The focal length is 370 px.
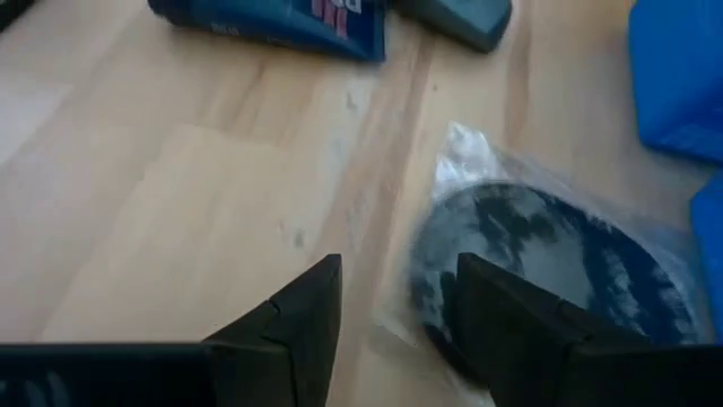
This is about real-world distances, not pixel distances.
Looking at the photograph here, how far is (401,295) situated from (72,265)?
0.351 feet

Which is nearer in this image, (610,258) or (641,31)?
(610,258)

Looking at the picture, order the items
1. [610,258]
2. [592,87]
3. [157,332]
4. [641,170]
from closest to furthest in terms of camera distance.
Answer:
[157,332] → [610,258] → [641,170] → [592,87]

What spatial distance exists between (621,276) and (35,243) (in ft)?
0.656

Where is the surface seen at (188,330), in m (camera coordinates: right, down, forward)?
(-0.054, 0.038, 0.111)

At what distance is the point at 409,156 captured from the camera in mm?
148

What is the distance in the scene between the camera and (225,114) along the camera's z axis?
0.149 metres

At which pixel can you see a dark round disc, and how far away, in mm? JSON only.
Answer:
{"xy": [552, 266], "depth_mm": 129}

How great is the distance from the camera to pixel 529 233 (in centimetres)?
13.4

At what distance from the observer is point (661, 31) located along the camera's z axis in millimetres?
158

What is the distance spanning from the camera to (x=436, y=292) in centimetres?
12.2

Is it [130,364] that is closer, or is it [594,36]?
[130,364]

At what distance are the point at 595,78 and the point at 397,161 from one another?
117mm

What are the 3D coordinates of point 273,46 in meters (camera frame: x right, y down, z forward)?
(-0.042, -0.074, 0.169)

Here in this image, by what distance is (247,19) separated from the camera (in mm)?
155

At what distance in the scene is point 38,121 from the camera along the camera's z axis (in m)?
0.138

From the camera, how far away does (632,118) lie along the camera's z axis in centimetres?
17.0

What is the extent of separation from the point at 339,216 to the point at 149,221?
0.216ft
